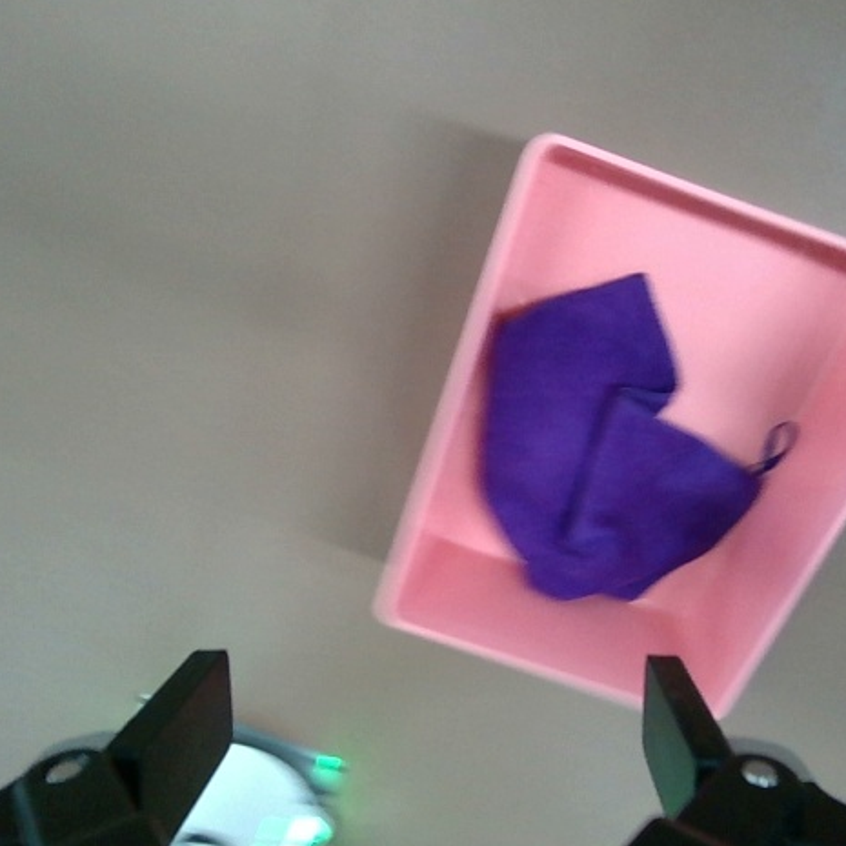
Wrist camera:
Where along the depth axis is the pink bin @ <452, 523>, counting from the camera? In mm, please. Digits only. 547
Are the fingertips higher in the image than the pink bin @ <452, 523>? no
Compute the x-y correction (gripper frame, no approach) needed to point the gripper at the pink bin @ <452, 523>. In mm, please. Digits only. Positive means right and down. (-17, 69)
